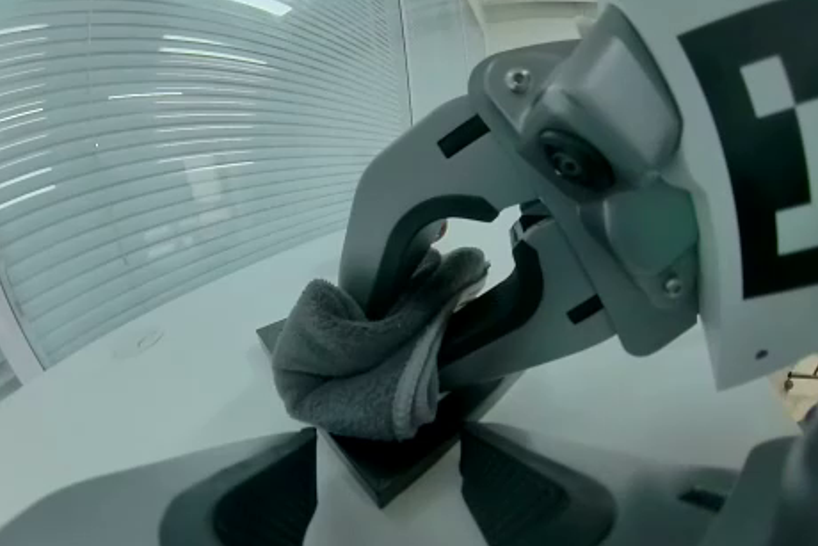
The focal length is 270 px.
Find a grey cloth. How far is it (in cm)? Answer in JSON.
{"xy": [358, 363], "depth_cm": 11.7}
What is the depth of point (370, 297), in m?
0.13
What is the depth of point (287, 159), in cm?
44.6
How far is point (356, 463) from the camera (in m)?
0.10
